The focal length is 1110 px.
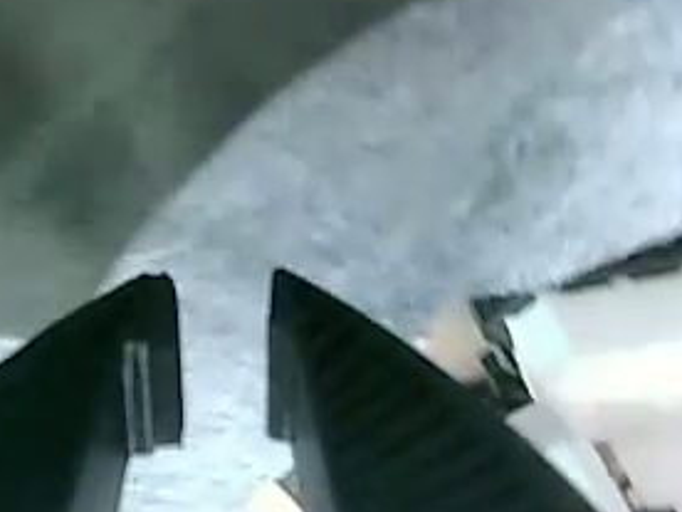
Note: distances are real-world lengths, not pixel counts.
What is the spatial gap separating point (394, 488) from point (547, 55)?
0.072 m

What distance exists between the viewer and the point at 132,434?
0.123 metres

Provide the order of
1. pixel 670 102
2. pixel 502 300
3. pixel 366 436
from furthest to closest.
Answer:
pixel 502 300, pixel 670 102, pixel 366 436

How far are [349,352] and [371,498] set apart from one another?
2.6 centimetres

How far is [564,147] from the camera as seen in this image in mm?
170

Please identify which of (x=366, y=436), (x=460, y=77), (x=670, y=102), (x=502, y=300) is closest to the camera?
(x=366, y=436)

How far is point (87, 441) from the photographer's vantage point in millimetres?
104

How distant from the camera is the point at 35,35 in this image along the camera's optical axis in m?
0.114

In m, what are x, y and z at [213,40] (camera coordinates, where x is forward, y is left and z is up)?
(0.125, 0.014, 0.024)

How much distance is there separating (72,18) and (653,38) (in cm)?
8.3

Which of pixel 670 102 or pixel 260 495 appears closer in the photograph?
pixel 670 102

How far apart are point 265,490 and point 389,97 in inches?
4.10

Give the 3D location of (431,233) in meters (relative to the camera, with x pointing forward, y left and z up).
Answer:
(0.176, -0.014, 0.004)

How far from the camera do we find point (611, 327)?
0.203m

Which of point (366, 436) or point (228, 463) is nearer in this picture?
point (366, 436)

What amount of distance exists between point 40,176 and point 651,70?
0.087 meters

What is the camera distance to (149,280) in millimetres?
136

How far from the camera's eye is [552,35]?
0.147 m

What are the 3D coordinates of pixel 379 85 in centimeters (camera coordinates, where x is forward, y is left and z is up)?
(14.2, -0.5, 2.2)

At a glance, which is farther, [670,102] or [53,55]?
[670,102]

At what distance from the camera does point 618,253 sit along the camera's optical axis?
0.204 m

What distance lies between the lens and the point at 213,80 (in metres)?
0.130
